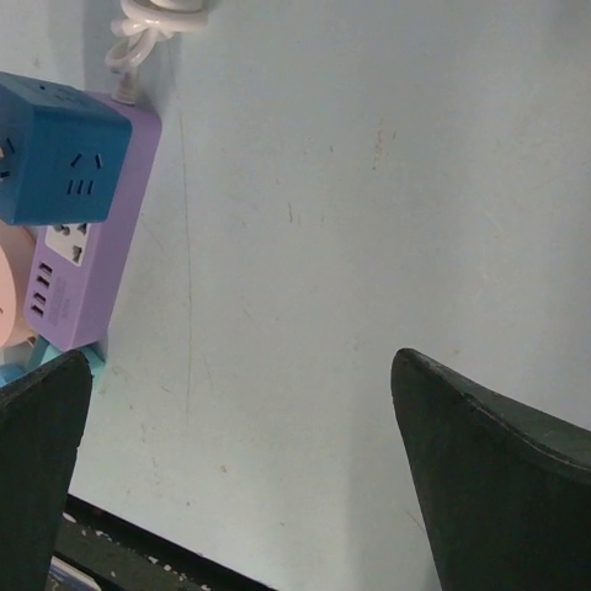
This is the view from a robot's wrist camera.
Q: Distance, please: fingertips to the blue cube socket at pixel <60, 134>. A rough figure will do.
A: 0.16 meters
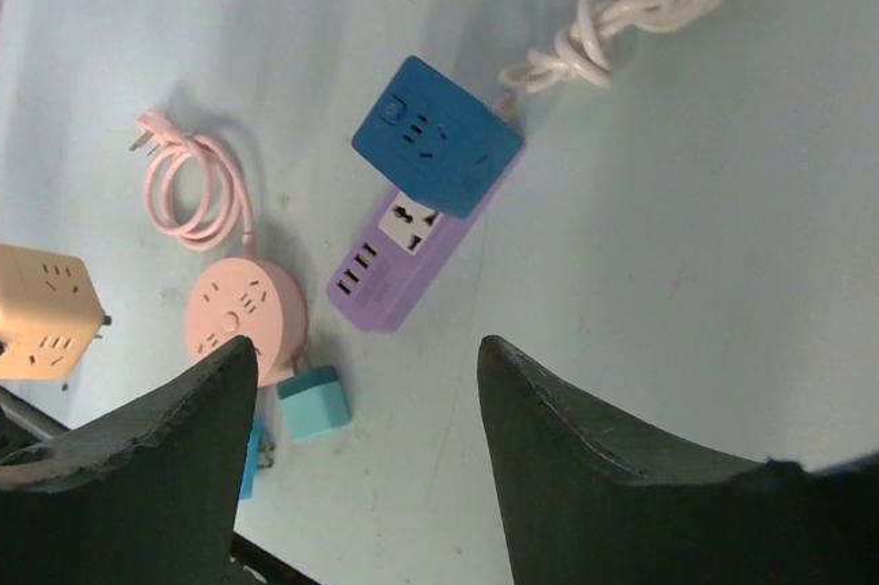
Q: Distance, please: fingertips to the purple power strip. A rough figure will do.
A: 0.23 meters
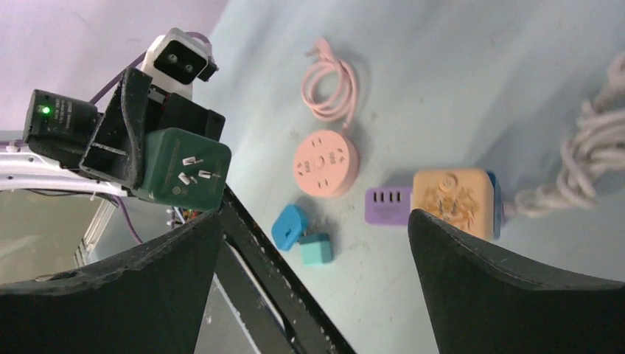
Q: Distance, please: fingertips to the pink round socket. A rough figure will do.
A: 0.32 meters
